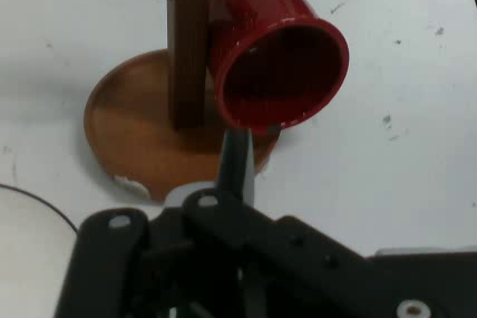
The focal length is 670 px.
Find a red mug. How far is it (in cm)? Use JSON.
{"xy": [279, 60], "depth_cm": 52.4}
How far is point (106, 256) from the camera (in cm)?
11.7
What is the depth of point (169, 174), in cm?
47.5
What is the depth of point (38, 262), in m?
0.428
